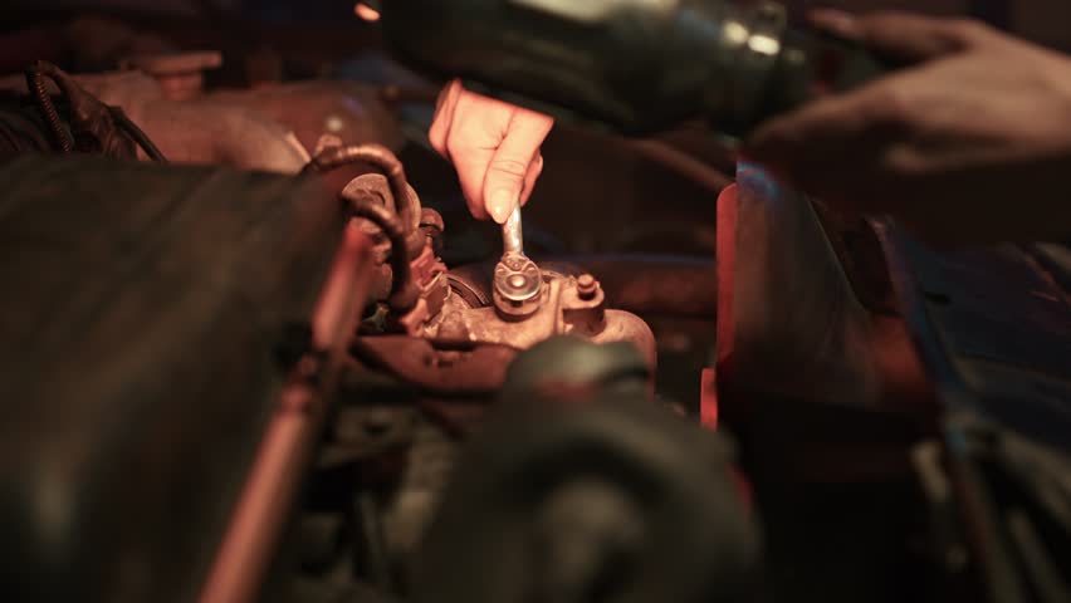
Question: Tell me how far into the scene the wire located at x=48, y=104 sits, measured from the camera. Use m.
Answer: The depth is 0.805 m.

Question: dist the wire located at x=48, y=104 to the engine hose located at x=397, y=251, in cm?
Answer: Best guess: 30.0 cm.

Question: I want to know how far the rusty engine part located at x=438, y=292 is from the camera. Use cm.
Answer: About 83.2 cm from the camera.

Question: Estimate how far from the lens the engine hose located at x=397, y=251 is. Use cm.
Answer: That's 71.9 cm.

